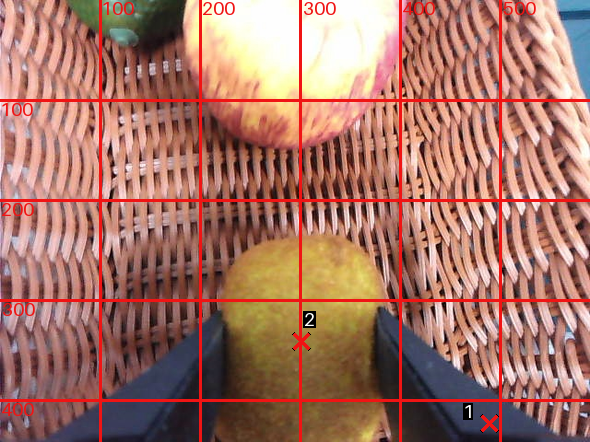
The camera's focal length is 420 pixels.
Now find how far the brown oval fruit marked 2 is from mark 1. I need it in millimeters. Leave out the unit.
50

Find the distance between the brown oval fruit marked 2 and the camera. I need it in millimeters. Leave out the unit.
108

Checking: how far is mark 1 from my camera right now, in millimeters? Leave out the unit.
69

